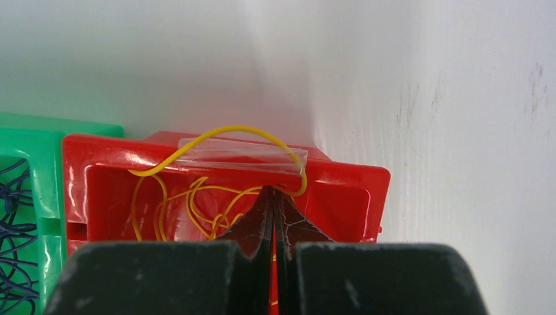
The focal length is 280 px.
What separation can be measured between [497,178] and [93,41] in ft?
0.918

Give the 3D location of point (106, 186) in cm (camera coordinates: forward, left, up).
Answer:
(10.8, 6.5, -1.1)

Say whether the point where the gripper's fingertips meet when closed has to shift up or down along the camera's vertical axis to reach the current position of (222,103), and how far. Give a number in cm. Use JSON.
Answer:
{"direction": "up", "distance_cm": 5.0}

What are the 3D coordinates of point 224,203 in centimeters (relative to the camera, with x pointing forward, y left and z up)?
(17.9, 3.3, -2.9)

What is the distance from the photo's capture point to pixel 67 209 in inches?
3.91

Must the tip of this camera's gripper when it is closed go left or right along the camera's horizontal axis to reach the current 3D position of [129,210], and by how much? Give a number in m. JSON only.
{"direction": "left", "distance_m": 0.066}

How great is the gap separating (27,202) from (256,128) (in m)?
0.142

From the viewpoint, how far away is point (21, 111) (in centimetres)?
16.2

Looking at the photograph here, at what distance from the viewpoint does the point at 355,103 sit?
7.11 inches

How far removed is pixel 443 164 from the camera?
0.648 feet

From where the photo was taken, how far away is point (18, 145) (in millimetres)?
99

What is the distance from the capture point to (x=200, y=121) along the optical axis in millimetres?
173

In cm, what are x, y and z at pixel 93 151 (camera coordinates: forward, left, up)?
(9.7, 6.3, 0.2)

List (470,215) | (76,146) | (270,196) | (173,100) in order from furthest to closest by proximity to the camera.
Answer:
(470,215), (173,100), (270,196), (76,146)

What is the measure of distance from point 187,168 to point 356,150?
0.121m

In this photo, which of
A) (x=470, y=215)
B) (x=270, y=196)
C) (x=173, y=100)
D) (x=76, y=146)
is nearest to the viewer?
(x=76, y=146)

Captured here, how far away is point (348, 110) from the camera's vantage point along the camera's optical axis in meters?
0.181

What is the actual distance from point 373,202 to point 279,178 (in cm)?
3.9

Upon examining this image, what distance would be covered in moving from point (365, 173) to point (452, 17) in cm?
13.5

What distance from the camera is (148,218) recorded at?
0.499 ft

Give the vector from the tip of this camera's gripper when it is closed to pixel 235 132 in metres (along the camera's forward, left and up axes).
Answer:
(0.026, 0.024, 0.033)

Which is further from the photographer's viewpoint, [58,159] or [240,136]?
[240,136]

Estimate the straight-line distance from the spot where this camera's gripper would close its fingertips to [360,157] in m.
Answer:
0.073

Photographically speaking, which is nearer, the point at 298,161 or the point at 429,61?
the point at 298,161

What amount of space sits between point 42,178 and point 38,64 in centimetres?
9.6

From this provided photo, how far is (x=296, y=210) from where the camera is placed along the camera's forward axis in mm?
106

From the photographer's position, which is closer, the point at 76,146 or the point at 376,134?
the point at 76,146
